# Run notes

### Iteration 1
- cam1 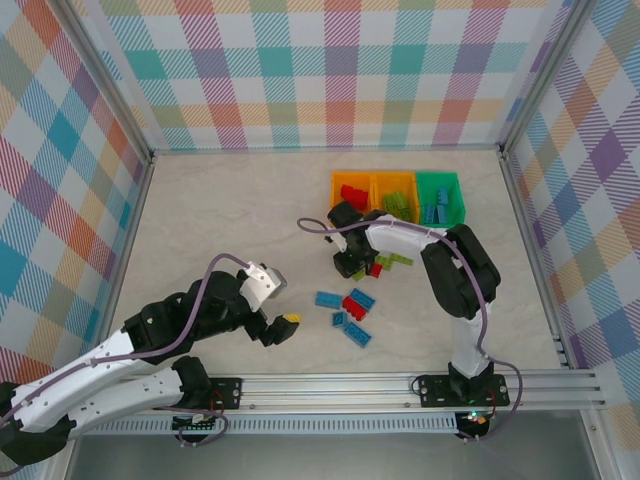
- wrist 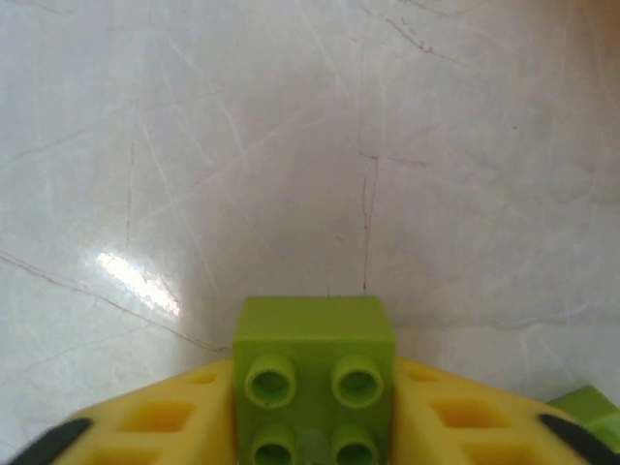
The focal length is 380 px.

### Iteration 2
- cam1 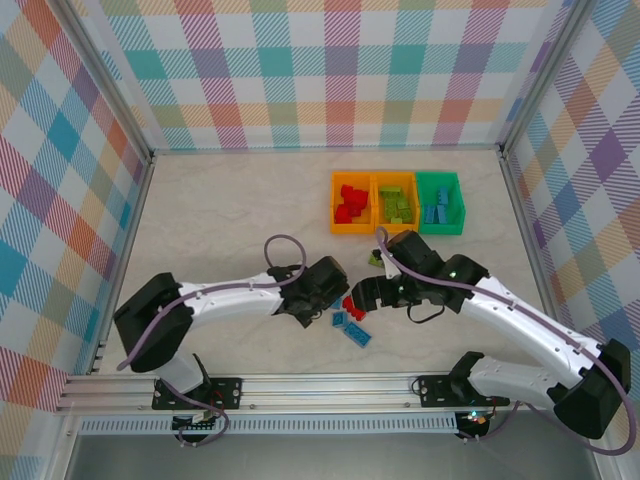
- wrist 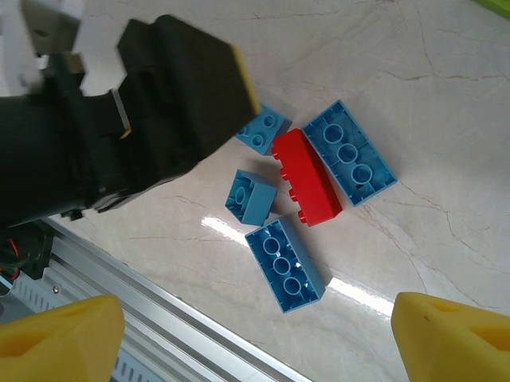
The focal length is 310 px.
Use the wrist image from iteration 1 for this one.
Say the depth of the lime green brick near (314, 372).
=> 72 millimetres

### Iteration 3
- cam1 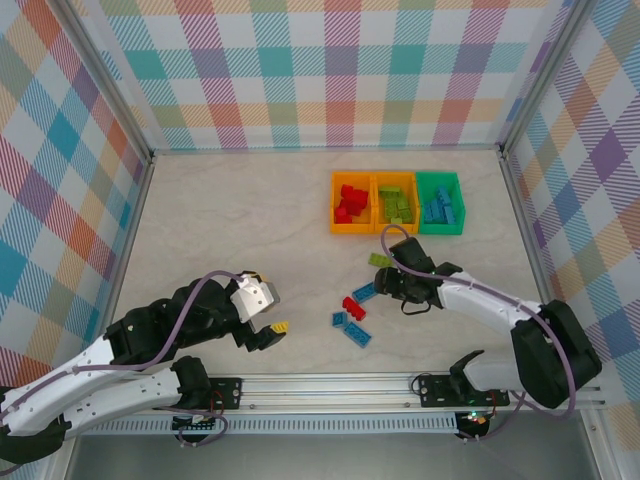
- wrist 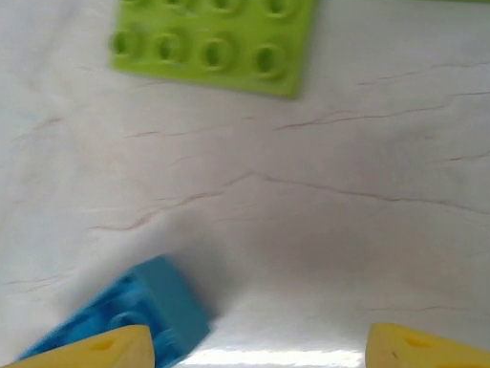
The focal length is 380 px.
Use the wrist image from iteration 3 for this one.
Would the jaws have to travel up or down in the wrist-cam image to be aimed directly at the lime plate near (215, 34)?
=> up
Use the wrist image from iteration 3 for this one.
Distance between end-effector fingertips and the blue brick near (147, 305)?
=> 41 millimetres
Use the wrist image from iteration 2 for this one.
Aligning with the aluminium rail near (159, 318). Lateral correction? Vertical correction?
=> 93 millimetres to the left, 176 millimetres down
